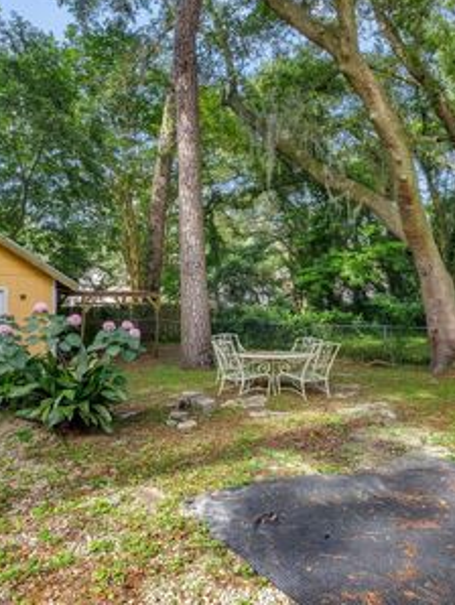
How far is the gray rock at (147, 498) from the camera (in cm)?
338.9
